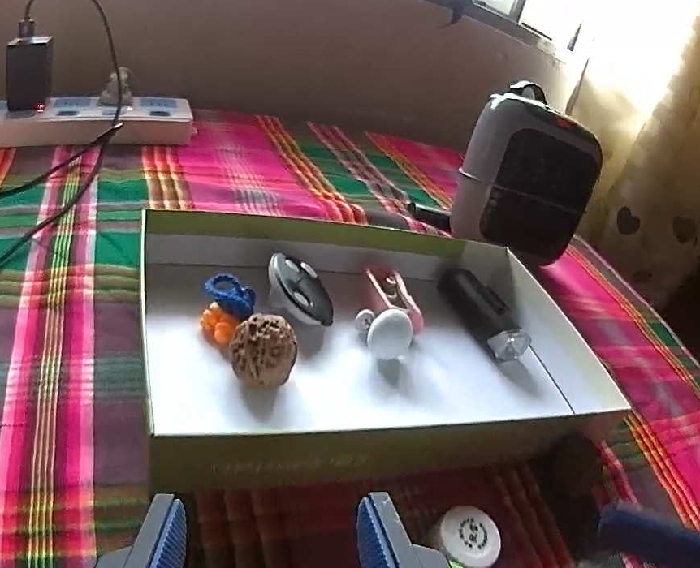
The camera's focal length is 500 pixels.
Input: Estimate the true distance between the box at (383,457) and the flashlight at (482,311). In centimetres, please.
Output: They're about 14.3 cm apart.
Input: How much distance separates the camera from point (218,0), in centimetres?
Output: Point (218,0) sits about 52.9 cm away.
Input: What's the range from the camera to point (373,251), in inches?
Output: About 12.1 in.
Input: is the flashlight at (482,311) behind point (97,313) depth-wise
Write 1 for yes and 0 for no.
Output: 1
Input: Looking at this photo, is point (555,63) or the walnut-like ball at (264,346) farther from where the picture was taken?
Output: Point (555,63) is further.
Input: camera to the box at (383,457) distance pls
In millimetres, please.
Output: Close to 180 mm.
